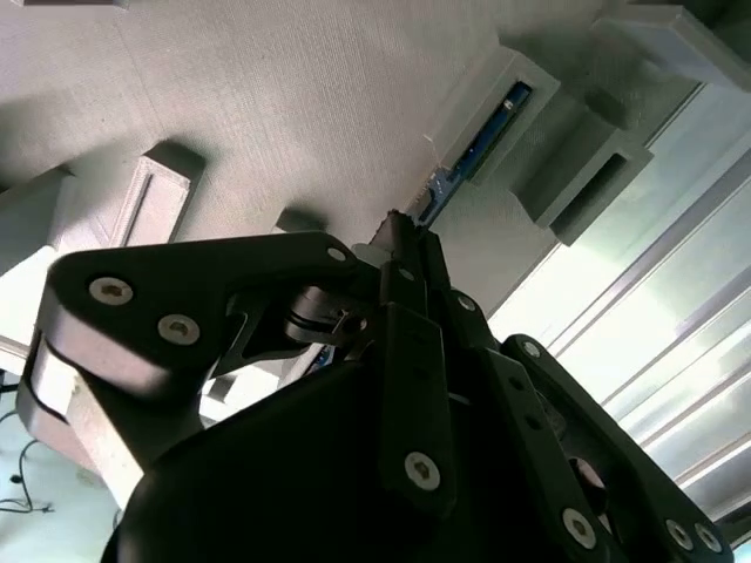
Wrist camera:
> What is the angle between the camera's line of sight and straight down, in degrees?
33
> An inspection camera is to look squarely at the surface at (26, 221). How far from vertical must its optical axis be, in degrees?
89
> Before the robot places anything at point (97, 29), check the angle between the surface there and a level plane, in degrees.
0
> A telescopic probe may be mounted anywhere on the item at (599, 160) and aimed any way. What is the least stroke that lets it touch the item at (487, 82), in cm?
2
